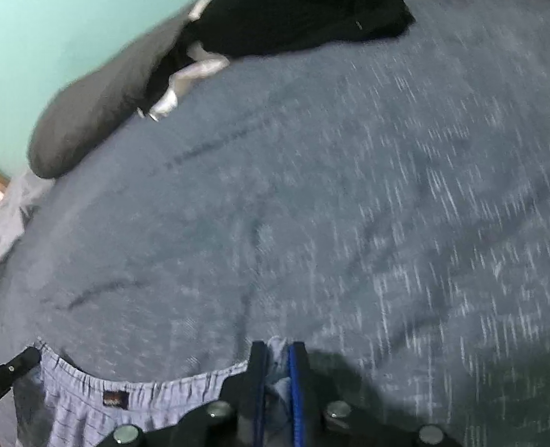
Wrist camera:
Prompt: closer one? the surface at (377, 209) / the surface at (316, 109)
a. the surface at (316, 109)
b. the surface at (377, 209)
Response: b

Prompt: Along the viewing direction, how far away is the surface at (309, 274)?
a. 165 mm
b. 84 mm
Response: a

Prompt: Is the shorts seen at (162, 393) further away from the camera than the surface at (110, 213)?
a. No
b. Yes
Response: a

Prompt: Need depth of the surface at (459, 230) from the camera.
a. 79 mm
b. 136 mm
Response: b

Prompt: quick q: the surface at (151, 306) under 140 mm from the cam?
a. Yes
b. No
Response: b

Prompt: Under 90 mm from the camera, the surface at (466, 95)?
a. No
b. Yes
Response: a

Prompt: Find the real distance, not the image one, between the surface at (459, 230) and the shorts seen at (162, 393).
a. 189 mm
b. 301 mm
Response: a

